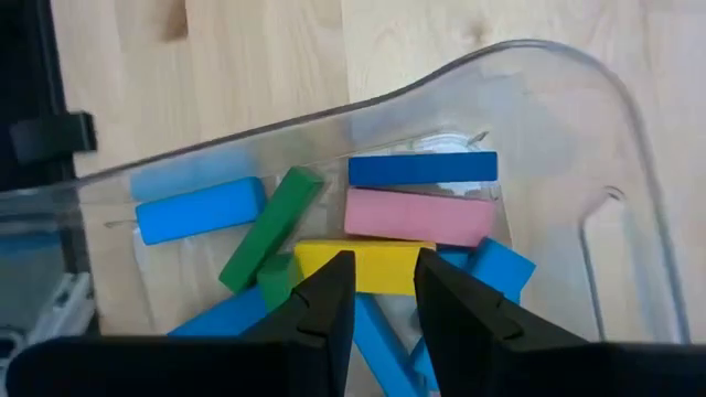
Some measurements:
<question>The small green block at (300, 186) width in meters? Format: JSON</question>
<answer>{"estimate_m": 0.018}</answer>
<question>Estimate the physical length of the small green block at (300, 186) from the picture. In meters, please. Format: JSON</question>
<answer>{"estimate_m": 0.079}</answer>
